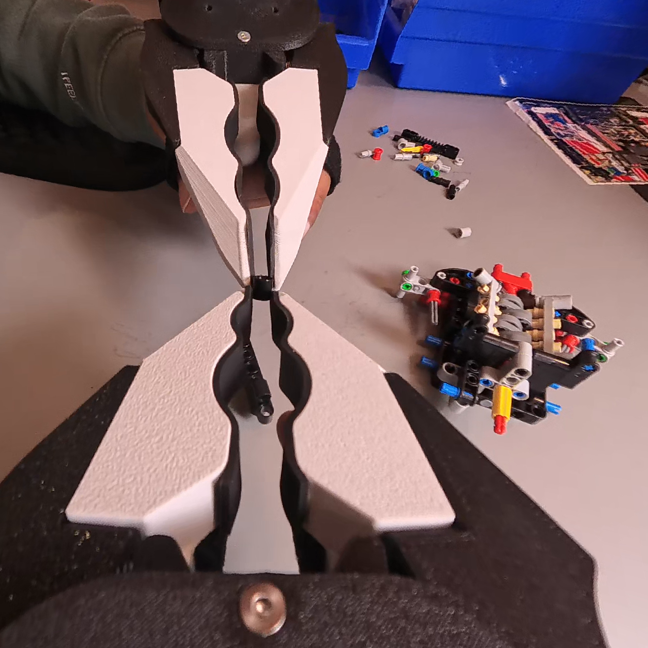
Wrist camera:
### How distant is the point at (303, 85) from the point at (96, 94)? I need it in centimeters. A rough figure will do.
18 cm or so.

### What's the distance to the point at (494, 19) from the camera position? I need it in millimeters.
Depth: 432 mm.

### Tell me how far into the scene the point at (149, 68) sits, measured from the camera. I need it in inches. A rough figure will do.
Close to 6 in.

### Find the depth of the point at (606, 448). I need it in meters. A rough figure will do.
0.23 m.

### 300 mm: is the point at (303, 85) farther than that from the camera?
No

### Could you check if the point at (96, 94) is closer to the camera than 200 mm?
No

